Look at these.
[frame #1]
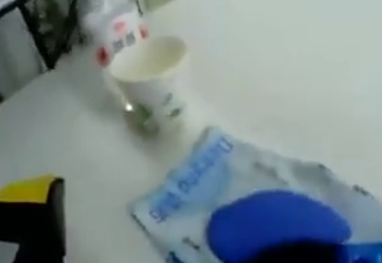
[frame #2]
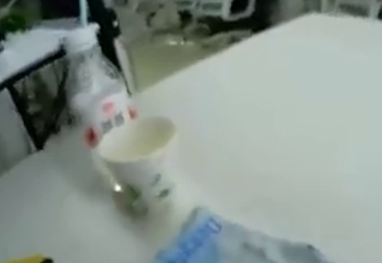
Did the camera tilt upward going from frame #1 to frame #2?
yes
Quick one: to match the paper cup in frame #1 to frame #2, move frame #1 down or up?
down
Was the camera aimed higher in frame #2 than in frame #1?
yes
